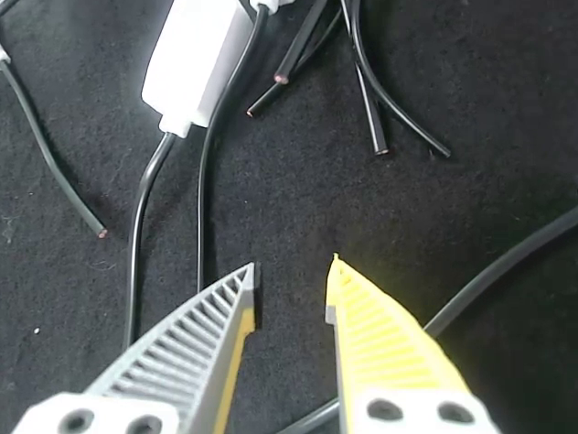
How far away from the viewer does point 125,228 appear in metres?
0.174

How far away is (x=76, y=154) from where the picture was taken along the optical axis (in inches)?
7.42

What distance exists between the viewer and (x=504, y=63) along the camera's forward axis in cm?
14.1

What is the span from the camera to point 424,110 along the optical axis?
0.477 ft

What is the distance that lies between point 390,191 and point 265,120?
0.184ft

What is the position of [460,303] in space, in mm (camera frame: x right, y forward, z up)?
(53, 132, -27)

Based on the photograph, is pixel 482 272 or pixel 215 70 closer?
pixel 482 272

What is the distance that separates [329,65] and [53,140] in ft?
0.436

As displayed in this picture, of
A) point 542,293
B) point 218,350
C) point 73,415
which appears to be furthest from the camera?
point 542,293

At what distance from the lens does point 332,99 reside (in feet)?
0.512

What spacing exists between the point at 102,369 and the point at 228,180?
9.1cm

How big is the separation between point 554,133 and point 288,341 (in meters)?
0.110

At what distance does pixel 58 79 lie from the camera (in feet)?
0.654

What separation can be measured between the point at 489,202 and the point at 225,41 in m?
0.108

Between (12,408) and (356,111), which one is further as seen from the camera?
(12,408)

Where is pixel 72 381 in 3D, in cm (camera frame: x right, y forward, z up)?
(-8.9, 17.0, -6.7)

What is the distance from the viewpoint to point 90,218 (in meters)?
0.169

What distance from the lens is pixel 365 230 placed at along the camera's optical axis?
145mm

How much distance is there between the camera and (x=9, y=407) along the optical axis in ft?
0.584

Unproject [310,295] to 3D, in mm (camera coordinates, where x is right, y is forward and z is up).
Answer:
(8, 147, -27)

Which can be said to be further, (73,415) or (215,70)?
(215,70)

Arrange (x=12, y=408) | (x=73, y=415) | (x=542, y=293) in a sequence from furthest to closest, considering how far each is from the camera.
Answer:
1. (x=12, y=408)
2. (x=542, y=293)
3. (x=73, y=415)

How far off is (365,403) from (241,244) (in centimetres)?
9.1
